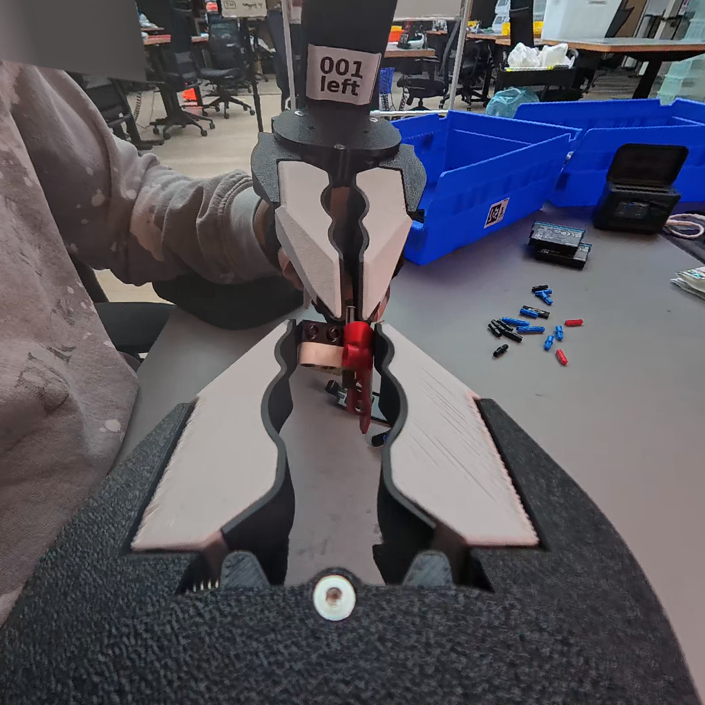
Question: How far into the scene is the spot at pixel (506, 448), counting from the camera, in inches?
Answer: 3.2 in

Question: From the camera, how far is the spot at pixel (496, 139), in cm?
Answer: 56.5 cm

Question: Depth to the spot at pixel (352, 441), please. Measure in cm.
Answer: 24.7 cm

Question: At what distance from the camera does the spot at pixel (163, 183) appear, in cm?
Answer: 36.0 cm

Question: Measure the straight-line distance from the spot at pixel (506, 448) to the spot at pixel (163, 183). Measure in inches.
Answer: 15.9 in

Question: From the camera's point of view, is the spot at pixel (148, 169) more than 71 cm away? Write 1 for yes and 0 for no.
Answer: 0

